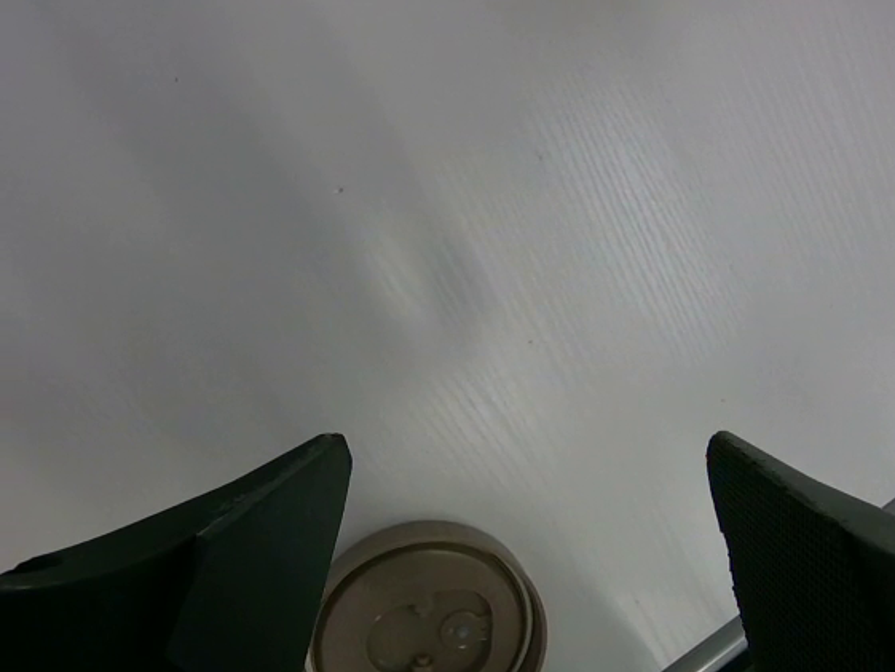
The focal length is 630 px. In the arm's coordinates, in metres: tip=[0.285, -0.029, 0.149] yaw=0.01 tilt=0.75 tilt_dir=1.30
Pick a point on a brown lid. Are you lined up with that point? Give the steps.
Brown lid: pixel (426, 648)
Where the gripper would land if lowered vertically: (452, 366)
Error right in the image ≈ -0.016 m
Error up in the image ≈ -0.138 m
Image right, in the arm's axes = (cos(yaw), sin(yaw)) = (cos(0.01), sin(0.01)) = (1.000, 0.010)
Image up, in the arm's axes = (-sin(yaw), cos(yaw)) = (-0.010, 1.000)
Move = error right × image right + error up × image up = -0.016 × (1.000, 0.010) + (-0.138) × (-0.010, 1.000) = (-0.015, -0.138) m
Goal = tip + move = (0.285, -0.029) + (-0.015, -0.138) = (0.270, -0.167) m
Distance to move = √((-0.015)² + (-0.138)²) = 0.139 m
Lined up (within 0.02 m)? 0.139 ≥ 0.02, so no
